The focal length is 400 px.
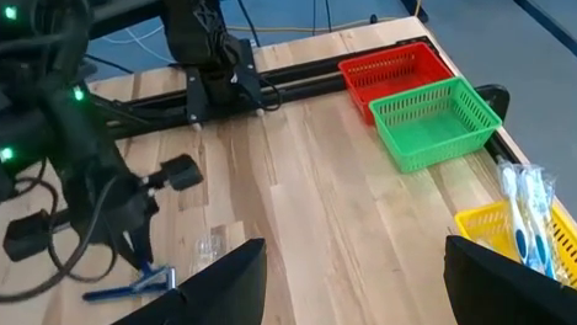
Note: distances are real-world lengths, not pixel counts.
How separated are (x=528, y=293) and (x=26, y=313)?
58.0 cm

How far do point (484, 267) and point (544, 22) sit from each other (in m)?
2.66

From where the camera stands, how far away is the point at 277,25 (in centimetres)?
254.2

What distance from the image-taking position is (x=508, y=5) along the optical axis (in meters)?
2.34

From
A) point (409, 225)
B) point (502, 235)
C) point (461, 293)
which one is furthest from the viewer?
point (409, 225)

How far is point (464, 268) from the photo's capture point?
0.287 feet

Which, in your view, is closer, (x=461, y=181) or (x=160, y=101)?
(x=461, y=181)

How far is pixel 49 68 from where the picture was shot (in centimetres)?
32.1

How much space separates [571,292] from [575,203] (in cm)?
168.1

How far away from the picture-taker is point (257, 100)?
669mm

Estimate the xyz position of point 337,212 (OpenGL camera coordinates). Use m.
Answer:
(0.066, -0.066, -0.525)

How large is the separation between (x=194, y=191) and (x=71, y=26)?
0.973ft

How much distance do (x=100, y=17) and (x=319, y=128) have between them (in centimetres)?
55.6

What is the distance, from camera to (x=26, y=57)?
1.050 ft

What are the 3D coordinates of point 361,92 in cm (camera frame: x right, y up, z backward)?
(12.5, 11.8, -67.4)

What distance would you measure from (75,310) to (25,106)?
0.28m

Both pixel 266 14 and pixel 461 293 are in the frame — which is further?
pixel 266 14

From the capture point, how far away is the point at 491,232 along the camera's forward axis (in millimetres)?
444

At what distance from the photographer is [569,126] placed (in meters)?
1.65

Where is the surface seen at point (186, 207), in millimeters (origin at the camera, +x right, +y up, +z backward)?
(-142, -64, -570)

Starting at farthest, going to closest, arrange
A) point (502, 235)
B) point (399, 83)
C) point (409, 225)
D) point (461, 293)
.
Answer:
1. point (399, 83)
2. point (409, 225)
3. point (502, 235)
4. point (461, 293)

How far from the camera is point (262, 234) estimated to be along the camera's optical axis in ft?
1.71

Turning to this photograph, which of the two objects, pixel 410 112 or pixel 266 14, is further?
pixel 266 14
